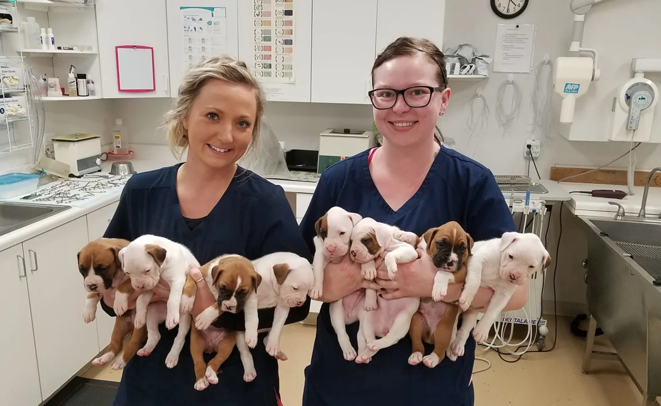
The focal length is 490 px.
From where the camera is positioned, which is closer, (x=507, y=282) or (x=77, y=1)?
(x=507, y=282)

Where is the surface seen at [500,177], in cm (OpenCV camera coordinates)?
(108, -16, 307)

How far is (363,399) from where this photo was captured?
124 centimetres

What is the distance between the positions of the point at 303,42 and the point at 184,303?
2247mm

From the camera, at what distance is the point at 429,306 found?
1219 mm

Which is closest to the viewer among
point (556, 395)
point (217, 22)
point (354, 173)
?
point (354, 173)

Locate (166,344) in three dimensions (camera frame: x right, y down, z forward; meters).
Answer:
(-0.42, 0.36, 1.23)

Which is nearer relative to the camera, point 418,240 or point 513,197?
point 418,240

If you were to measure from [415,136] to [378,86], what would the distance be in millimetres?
158

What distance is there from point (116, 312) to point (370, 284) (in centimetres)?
62

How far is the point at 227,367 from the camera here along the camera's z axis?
3.99 feet

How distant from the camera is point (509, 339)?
117 inches

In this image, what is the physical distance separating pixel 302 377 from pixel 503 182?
1.66m

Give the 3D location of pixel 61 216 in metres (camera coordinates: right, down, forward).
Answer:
(-1.28, 0.06, 2.30)

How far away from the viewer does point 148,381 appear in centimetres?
122

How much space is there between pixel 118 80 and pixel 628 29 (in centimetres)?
307

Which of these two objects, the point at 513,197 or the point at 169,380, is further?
the point at 513,197

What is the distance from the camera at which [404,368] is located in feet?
4.02

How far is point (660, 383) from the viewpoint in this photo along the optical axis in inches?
79.1

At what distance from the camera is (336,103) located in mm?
3326

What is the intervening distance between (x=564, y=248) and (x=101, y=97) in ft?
10.8

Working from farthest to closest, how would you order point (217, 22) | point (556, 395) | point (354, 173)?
point (217, 22) → point (556, 395) → point (354, 173)

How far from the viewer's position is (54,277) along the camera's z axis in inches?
90.6
